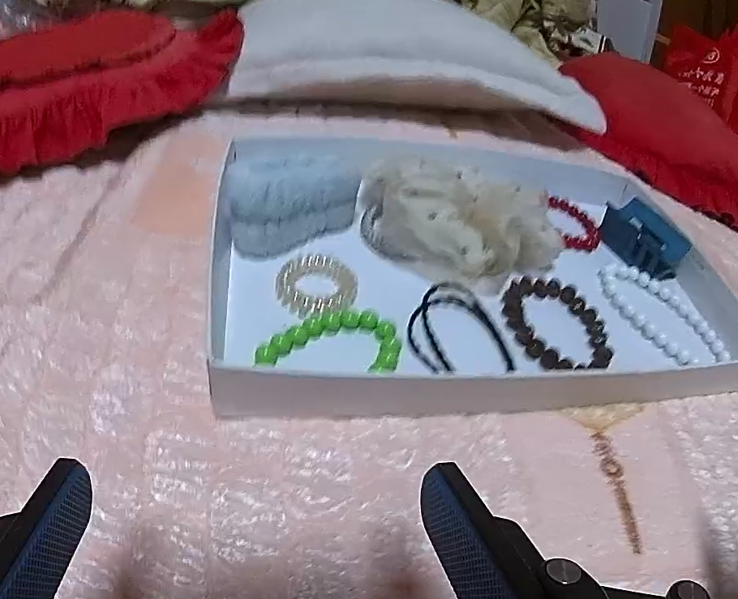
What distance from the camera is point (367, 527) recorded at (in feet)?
0.550

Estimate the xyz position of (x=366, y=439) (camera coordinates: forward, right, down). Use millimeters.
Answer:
(197, 0, 56)

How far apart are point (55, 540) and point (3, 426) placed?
128 mm

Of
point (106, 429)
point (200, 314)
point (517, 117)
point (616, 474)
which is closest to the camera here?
point (106, 429)

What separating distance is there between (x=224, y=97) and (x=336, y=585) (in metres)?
0.398

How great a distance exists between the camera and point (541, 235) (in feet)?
0.952

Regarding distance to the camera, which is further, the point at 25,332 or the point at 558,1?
the point at 558,1

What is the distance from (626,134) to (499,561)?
56.1 centimetres

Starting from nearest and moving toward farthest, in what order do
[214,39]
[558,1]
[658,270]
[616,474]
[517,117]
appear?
1. [616,474]
2. [658,270]
3. [214,39]
4. [517,117]
5. [558,1]

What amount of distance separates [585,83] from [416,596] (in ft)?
2.048

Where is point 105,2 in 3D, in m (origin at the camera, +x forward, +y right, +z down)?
(0.677, -0.423, -0.543)

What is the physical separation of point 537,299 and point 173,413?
0.681 feet

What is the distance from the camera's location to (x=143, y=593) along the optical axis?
132 mm

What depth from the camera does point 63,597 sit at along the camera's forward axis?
0.122 meters

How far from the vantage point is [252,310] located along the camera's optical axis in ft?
0.791

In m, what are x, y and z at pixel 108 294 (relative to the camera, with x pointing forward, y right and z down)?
(0.232, -0.133, -0.004)

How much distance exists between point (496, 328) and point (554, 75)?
13.40 inches

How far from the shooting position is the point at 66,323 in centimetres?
21.4

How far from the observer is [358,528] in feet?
0.547

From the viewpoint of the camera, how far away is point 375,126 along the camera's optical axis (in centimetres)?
45.5

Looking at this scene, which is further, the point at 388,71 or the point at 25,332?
the point at 388,71

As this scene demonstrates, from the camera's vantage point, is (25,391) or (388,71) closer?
(25,391)

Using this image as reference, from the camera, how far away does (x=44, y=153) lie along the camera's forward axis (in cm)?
31.0
